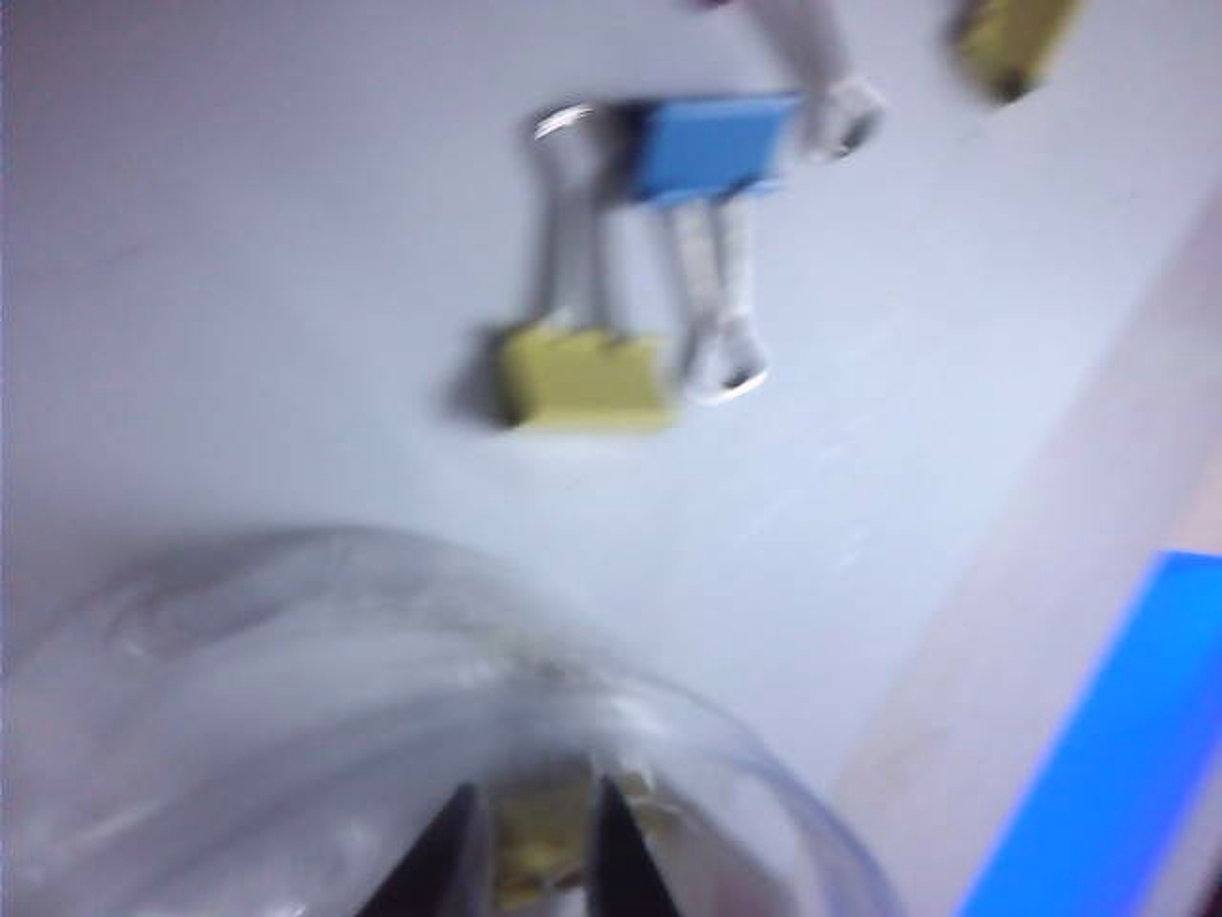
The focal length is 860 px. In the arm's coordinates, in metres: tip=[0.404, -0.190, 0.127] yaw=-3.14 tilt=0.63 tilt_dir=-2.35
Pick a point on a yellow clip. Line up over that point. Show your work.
Yellow clip: pixel (569, 381)
Spot straight below the gripper: (432, 678)
Error right in the picture ≈ 0.018 m
Error up in the picture ≈ 0.047 m
Picture right, in the arm's axes = (cos(yaw), sin(yaw)) = (cos(-3.14), sin(-3.14)) = (-1.000, -0.002)
Picture up, in the arm's axes = (-sin(yaw), cos(yaw)) = (0.002, -1.000)
Move = error right × picture right + error up × picture up = 0.018 × (-1.000, -0.002) + 0.047 × (0.002, -1.000) = (-0.018, -0.047) m
New position = tip + move = (0.404, -0.190) + (-0.018, -0.047) = (0.386, -0.237) m
Distance to move = √((-0.018)² + (-0.047)²) = 0.050 m
Already lined up (within 0.02 m)? 0.050 ≥ 0.02, so no
